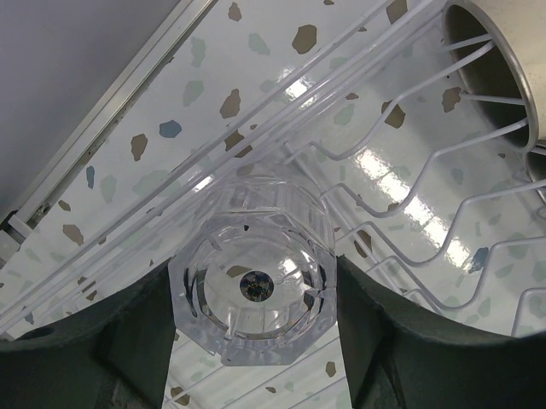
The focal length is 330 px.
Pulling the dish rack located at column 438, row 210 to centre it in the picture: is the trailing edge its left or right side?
right
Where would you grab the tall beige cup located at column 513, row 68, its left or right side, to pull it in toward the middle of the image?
left
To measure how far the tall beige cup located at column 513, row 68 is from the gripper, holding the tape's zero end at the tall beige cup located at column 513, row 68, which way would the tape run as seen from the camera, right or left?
left
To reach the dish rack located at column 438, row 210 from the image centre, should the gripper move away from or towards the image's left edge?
away from
